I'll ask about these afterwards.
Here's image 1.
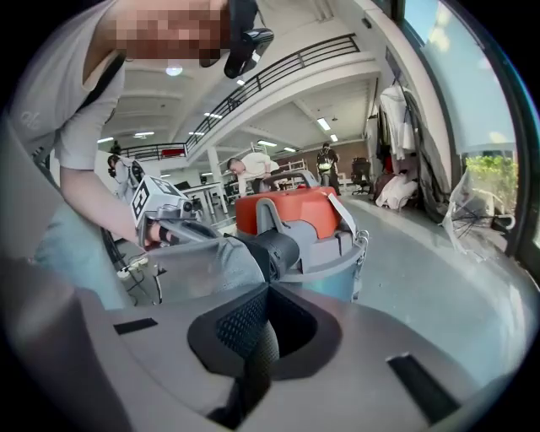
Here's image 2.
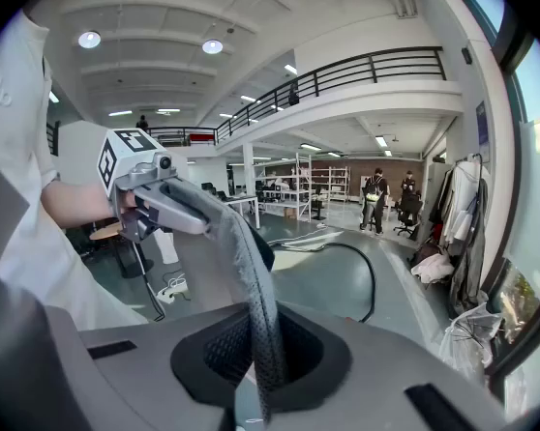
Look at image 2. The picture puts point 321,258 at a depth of 2.15m.
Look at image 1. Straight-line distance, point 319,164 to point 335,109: 2.44m.
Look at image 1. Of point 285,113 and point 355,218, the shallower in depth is point 355,218.
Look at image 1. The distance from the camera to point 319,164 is 3.66m.
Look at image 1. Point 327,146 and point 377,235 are 3.80m apart.
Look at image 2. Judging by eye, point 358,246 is 2.46m from the camera.
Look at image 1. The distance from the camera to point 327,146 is 3.58m.
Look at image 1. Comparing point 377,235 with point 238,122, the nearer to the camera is point 377,235.
